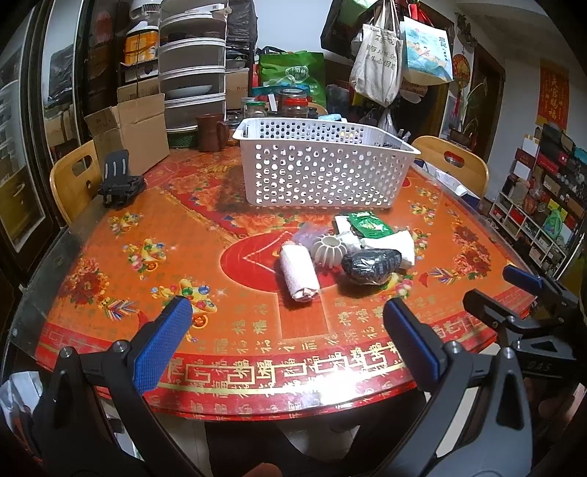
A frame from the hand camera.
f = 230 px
pixel (330, 326) compared to pixel (456, 97), nearer: pixel (330, 326)
camera range to pixel (299, 123): 0.456m
nearer of pixel (176, 88) and pixel (335, 88): pixel (176, 88)
distant one of pixel (272, 370), pixel (348, 70): pixel (348, 70)
estimated 3D distance, pixel (348, 70) to pixel (330, 326): 1.615m
